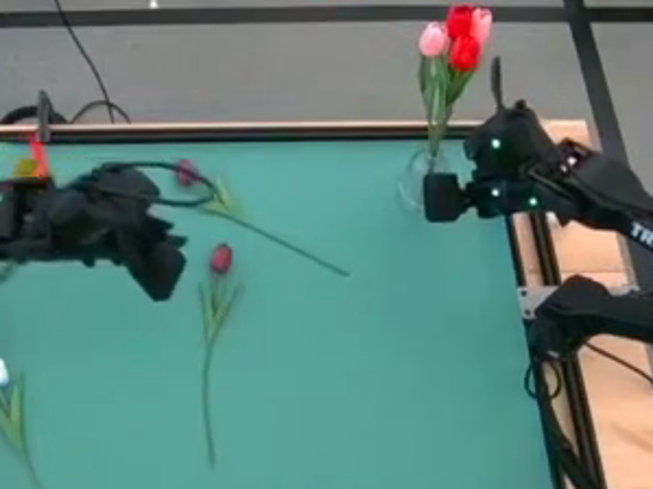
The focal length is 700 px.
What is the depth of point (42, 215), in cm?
70.0
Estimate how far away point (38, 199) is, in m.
0.703
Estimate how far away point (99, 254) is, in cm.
77.6
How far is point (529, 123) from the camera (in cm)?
79.2
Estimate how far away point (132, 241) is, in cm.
79.9
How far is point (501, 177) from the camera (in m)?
0.877
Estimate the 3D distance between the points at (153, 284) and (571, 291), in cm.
55.6
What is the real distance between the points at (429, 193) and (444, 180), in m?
0.025
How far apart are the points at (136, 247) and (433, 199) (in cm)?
38.7
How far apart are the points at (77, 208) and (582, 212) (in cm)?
54.6
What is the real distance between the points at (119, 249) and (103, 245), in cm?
2.5
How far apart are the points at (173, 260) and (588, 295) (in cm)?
54.4
